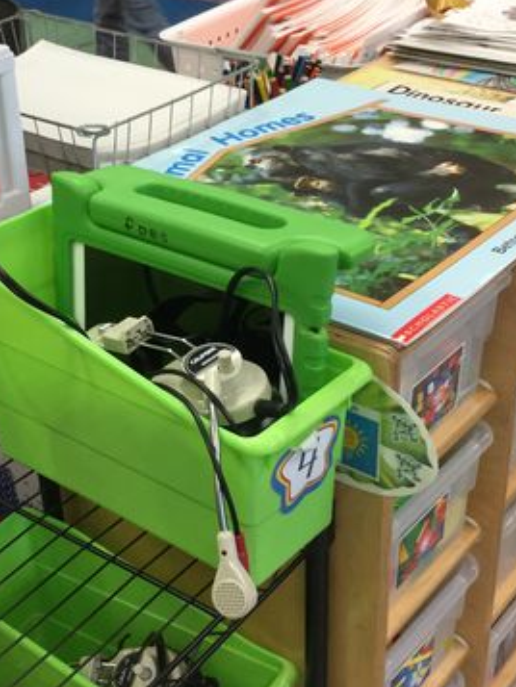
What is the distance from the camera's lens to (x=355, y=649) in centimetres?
108

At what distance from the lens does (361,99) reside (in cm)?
135

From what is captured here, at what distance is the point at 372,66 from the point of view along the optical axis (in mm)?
1553

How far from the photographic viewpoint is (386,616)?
1056 millimetres

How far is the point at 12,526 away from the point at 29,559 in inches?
1.6

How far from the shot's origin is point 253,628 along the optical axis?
44.9 inches

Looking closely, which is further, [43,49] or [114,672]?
[43,49]

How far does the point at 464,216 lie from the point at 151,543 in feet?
1.61

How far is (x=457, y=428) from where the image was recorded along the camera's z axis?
43.9 inches

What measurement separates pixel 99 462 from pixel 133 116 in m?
0.49

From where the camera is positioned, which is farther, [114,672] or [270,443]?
[114,672]

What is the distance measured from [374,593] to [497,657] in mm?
531

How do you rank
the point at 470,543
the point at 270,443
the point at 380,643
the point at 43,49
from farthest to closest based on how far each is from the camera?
the point at 43,49
the point at 470,543
the point at 380,643
the point at 270,443

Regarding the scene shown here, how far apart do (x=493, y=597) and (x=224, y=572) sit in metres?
0.61

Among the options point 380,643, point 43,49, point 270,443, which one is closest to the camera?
point 270,443

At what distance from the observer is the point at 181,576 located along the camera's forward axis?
1.17m

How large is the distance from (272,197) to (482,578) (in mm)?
538

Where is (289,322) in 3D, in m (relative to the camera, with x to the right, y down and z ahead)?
(0.02, -0.02, 0.85)

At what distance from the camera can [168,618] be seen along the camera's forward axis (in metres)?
1.15

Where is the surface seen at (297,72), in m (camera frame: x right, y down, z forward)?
(0.06, -0.39, 1.59)

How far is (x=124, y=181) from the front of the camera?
0.94m

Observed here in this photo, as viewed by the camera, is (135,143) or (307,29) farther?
(307,29)

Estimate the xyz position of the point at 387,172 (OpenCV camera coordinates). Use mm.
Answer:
(133, -176, 1146)
